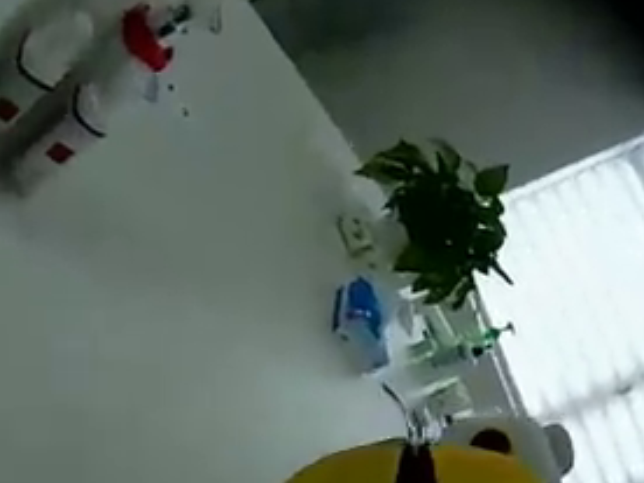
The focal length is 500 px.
Operator: Work out how far the point at (549, 306) is from the camera's viewpoint. [metres]
Robot: 2.20
Operator: What depth does the camera see the point at (540, 47) at? [metres]
Robot: 2.60
Operator: What distance separates the point at (542, 255) from the point at (549, 306)? [metres]
Robot: 0.27
Operator: how far away is the point at (360, 19) from the point at (474, 115)
[metres]
Robot: 1.12
Operator: Tell me the distance from the viewpoint to the point at (465, 169). [metres]
Robot: 1.17
